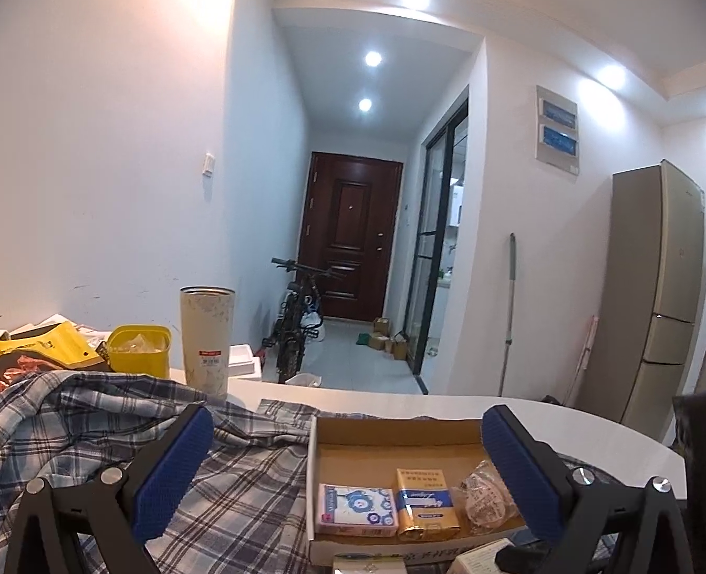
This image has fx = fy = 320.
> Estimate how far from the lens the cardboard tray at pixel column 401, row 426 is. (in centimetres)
It's roughly 36.3 cm from the lens.
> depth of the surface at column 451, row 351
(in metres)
I'd estimate 1.646 m.
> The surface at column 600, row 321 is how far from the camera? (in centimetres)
153.0 cm.
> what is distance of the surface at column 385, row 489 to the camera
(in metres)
0.264 m, roughly.
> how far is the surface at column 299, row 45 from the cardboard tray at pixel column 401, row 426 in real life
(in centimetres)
Best guess: 250.4 cm.
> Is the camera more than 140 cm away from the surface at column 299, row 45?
yes
